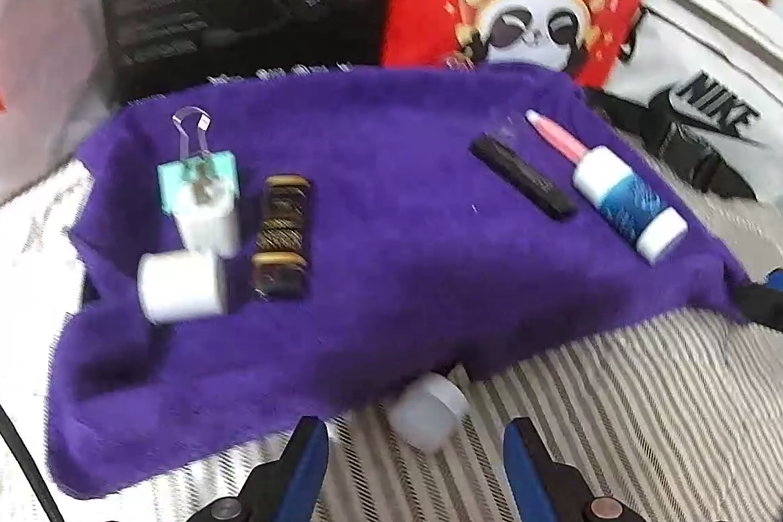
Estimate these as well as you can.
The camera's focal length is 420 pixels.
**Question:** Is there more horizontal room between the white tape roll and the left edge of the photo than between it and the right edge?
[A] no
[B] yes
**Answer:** [A] no

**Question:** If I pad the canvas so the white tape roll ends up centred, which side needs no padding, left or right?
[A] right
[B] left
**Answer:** [A] right

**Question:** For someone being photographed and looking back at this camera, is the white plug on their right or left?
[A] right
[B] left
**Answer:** [A] right

